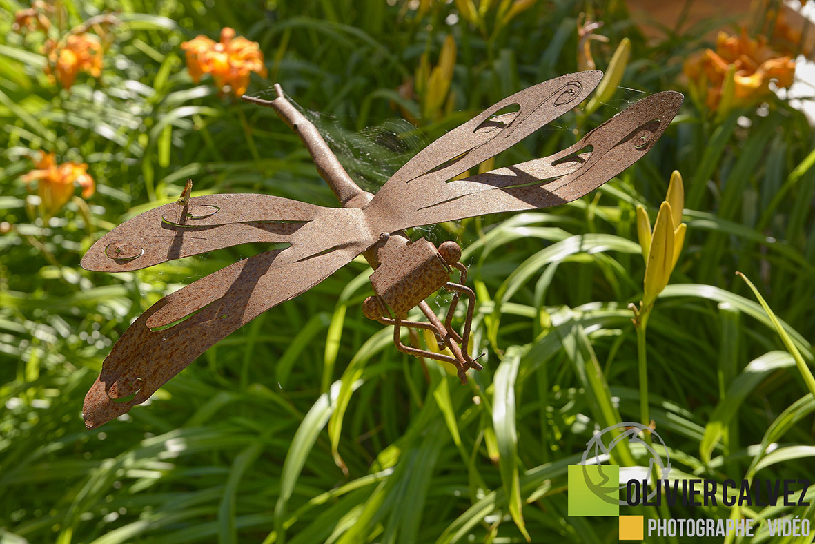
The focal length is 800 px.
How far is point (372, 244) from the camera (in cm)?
55.4
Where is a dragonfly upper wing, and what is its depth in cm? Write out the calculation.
Pixel: (537, 174)
Edges: (373, 228), (681, 103)
Apparent size = sqrt((681 - 373)^2 + (228 - 103)^2) = 332 px
Actual size ≈ 22.8 cm
Depth = focal length * actual size / apparent size = 800 * 22.8 / 332 = 54.9 cm
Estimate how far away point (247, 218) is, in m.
0.580
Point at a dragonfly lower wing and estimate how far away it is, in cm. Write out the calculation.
Pixel: (202, 322)
Edges: (85, 397), (366, 241)
Apparent size = sqrt((366 - 85)^2 + (397 - 241)^2) = 321 px
Actual size ≈ 20.8 cm
Depth = focal length * actual size / apparent size = 800 * 20.8 / 321 = 51.8 cm
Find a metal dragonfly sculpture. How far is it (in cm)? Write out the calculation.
Pixel: (355, 234)
Edges: (85, 397), (680, 103)
Apparent size = sqrt((680 - 85)^2 + (397 - 103)^2) = 664 px
Actual size ≈ 45.4 cm
Depth = focal length * actual size / apparent size = 800 * 45.4 / 664 = 54.7 cm
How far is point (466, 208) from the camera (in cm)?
53.3
